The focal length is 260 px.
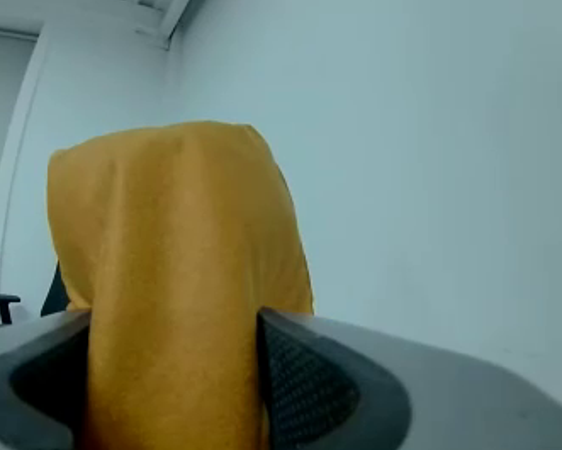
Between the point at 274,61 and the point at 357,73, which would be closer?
the point at 357,73

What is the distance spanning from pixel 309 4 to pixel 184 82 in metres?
1.050

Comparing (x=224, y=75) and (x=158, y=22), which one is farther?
(x=158, y=22)

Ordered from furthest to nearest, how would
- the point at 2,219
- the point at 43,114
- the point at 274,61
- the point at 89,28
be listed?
the point at 89,28
the point at 43,114
the point at 2,219
the point at 274,61

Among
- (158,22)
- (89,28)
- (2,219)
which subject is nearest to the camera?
(2,219)

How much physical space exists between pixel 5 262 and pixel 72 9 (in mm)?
1841

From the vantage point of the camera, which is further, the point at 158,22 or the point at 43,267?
the point at 158,22

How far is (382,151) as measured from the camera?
49.8 centimetres

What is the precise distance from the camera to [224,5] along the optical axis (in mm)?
1042

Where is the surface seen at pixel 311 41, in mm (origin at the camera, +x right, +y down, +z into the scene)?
(118, -492, 633)

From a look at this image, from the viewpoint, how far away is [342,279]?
1.785 ft

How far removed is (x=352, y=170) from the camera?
0.547m

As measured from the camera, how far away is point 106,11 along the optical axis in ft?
3.839

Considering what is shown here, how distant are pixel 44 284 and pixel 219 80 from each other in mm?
1500

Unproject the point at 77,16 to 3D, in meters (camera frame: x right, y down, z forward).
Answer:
(-1.316, -1.503, 1.048)

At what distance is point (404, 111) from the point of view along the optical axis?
0.464m

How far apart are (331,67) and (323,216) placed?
35.9 cm

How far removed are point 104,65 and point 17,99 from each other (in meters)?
0.655

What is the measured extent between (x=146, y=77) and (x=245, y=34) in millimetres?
1042

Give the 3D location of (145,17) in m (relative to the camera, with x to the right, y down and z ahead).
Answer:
(-0.910, -1.596, 1.380)

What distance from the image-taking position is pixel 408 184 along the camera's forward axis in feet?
1.512

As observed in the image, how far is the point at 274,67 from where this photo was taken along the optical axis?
75.1cm

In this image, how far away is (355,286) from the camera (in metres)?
0.520
